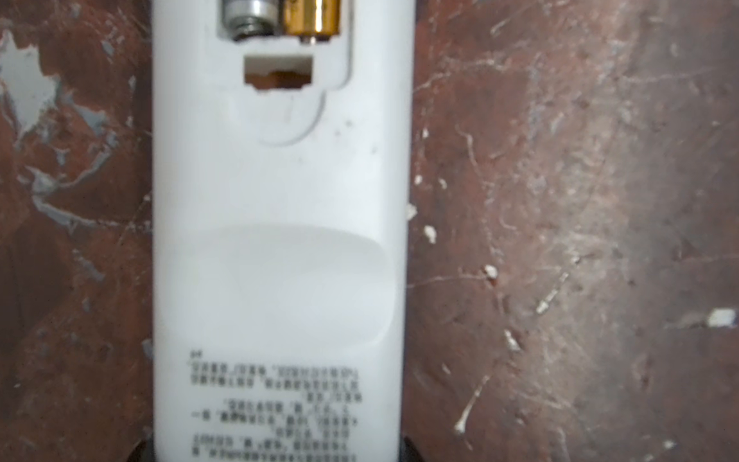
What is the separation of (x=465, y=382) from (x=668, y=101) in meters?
0.07

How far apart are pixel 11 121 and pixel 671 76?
143mm

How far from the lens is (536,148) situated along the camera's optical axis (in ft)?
0.32

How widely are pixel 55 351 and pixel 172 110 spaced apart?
6.7cm

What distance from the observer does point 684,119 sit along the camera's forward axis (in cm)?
10.1

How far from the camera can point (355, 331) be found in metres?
0.08

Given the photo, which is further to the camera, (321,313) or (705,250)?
(705,250)

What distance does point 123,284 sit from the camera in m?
0.09

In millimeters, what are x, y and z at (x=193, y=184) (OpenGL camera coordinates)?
(-31, 8, -71)

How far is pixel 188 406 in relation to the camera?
76 mm

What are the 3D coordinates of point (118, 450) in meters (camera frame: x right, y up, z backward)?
(-0.061, -0.050, -0.097)

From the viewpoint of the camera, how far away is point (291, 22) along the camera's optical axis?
0.233 ft

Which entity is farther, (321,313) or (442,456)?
(442,456)

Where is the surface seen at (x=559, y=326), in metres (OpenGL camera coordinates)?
(0.038, -0.019, -0.102)

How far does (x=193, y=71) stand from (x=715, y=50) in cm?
10.1

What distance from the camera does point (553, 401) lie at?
0.10 metres

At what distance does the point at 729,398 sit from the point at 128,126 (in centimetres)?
13.8

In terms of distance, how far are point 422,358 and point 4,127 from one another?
110 mm

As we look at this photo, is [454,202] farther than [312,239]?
Yes

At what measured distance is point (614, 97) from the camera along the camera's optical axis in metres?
0.10

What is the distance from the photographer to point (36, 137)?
8.8 centimetres
